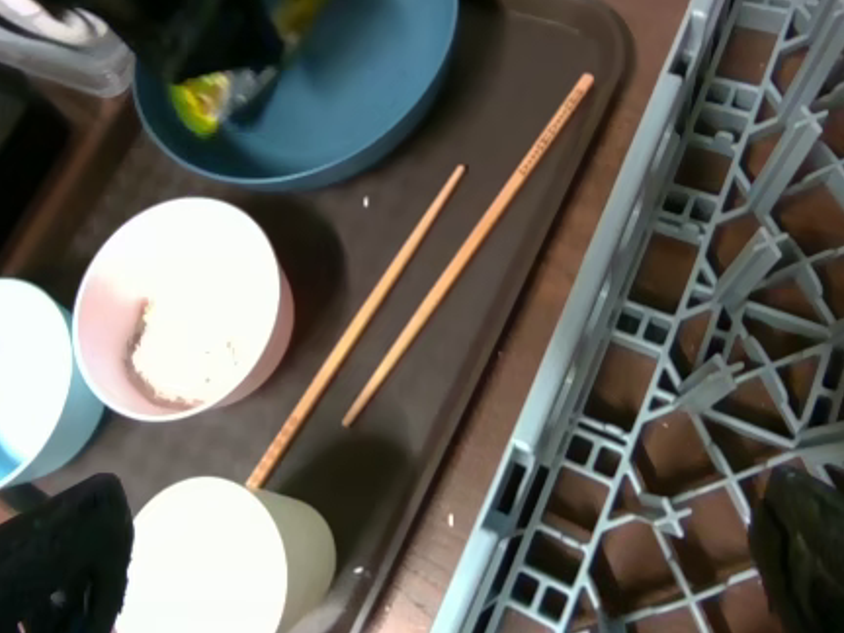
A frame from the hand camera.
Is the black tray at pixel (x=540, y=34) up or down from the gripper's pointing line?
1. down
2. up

2

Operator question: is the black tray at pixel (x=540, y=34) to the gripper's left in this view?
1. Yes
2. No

2

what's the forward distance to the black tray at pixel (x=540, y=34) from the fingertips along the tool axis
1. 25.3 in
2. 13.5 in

2

